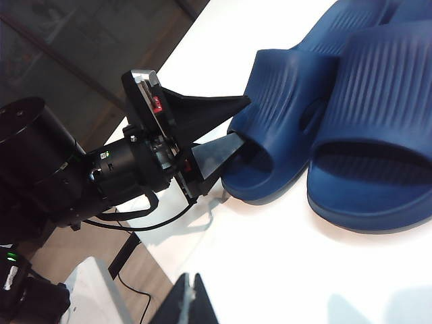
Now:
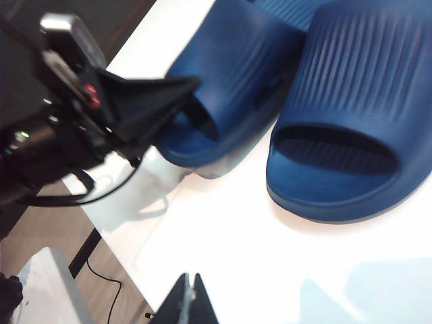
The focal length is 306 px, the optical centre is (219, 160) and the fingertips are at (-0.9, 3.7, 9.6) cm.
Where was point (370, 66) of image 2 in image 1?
[405, 85]
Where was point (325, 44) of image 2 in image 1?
[359, 68]
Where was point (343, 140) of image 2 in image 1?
[382, 154]
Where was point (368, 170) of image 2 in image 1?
[410, 181]
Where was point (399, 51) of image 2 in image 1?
out of view
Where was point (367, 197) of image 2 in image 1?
[411, 206]
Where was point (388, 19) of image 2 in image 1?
[419, 43]
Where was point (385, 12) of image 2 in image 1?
[417, 36]
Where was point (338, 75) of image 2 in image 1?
[374, 95]
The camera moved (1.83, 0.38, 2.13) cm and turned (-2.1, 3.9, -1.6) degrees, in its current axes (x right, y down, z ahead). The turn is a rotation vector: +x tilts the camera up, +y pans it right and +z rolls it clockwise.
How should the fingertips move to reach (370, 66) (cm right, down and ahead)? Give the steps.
In image 1: (405, 85)
Lens distortion: small
Without the rotation = (405, 85) rotated by (2.1, -3.9, 1.6) degrees = (381, 81)
Shift in y = 81 - 66 = 15 px
Pixels from centre = 81 - 160 = -79 px
Depth = (focal length * move down - pixels from centre * move ahead) / shift = (306 * 0.38 - (-79) * 2.13) / 15 = (116.28 - (-168.27)) / 15 = 284.55 / 15 = 19.0 cm
Right of the camera = (x - centre x) * depth / focal length = (370 - 219) * 19.0 / 306 = 9.4 cm
Down from the camera = (y - centre y) * depth / focal length = (66 - 160) * 19.0 / 306 = -5.8 cm
From the fingertips = (right, down, depth) - fingertips = (9.4, -5.8, 19.0) - (-0.9, 3.7, 9.6) = (10.3, -9.5, 9.4) cm
Would closing now pinch that exact spot? no
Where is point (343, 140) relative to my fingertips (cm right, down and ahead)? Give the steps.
In image 1: (382, 154)
Lens distortion: small, but there's too little parallax to triangulate reliably
Depth by eye: about 22.8 cm
Right of the camera = (x - centre x) * depth / focal length = (343 - 219) * 22.8 / 306 = 9.2 cm
Down from the camera = (y - centre y) * depth / focal length = (140 - 160) * 22.8 / 306 = -1.5 cm
From the fingertips = (right, down, depth) - fingertips = (9.2, -1.5, 22.8) - (-0.9, 3.7, 9.6) = (10.1, -5.2, 13.2) cm
Would closing now pinch that exact spot? no
